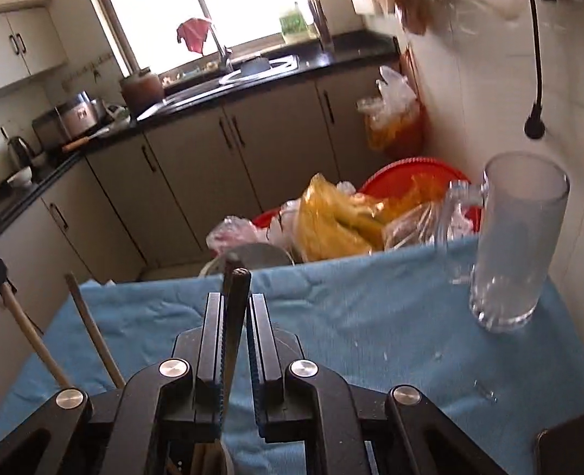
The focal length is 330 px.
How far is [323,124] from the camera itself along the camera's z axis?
4.061 ft

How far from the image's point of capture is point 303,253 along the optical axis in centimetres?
74.0

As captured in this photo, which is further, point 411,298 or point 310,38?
point 310,38

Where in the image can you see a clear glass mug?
[513, 243]

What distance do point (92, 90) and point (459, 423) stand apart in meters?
2.204

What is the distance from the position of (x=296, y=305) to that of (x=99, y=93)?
1950 millimetres

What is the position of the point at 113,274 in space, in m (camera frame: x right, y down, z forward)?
(-0.859, 0.195, 1.448)

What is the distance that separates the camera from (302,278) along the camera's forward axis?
415 mm

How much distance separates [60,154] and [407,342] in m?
1.628

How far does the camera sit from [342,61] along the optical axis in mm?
1089

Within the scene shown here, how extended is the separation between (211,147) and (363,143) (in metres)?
0.622

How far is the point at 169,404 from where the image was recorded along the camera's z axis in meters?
0.069

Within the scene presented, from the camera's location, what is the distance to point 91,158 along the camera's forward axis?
1.323m

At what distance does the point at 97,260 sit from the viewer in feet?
4.409

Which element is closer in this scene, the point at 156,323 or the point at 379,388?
the point at 379,388

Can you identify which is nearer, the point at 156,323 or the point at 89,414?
the point at 89,414

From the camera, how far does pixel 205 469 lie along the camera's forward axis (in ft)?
0.532

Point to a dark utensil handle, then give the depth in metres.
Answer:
[234,308], 0.114 metres

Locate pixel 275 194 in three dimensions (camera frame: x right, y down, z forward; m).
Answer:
(-0.071, -0.186, 1.446)
